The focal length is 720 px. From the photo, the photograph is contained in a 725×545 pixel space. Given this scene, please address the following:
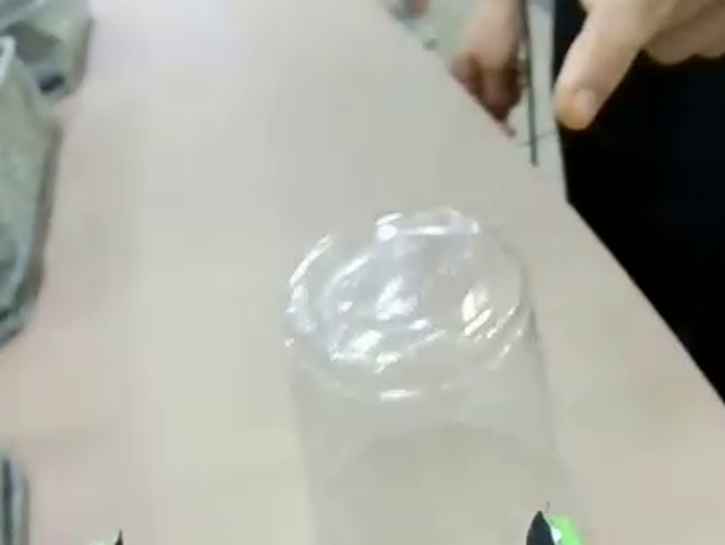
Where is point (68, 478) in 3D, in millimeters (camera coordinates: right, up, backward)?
(-122, -84, -276)

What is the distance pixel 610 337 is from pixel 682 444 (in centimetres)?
5.8

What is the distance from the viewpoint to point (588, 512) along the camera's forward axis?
0.226 m

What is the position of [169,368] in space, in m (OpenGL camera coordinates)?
(-0.086, -0.042, -0.316)

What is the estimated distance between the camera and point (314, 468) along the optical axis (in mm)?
258

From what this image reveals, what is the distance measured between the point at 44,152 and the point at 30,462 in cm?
27.1

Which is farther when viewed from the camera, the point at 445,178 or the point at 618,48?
the point at 445,178

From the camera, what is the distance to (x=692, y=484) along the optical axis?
22.5 centimetres

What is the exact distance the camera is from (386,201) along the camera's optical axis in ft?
1.249

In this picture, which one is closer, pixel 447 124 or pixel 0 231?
pixel 0 231

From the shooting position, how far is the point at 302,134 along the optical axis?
45.5 centimetres

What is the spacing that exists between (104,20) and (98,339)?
580mm

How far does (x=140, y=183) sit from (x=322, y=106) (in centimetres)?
13.1

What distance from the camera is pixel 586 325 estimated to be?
0.290m

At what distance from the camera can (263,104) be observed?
502 mm

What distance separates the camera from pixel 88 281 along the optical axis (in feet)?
1.249

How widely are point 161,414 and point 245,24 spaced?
0.460 metres

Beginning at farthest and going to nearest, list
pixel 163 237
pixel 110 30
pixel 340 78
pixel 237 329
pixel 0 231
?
1. pixel 110 30
2. pixel 340 78
3. pixel 163 237
4. pixel 0 231
5. pixel 237 329

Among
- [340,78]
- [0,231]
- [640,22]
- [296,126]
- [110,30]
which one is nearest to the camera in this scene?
[640,22]

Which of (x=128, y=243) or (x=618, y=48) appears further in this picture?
(x=128, y=243)

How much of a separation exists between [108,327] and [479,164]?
0.214m

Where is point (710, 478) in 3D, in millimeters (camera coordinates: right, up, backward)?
(122, -68, -225)

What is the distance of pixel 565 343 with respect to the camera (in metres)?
0.285
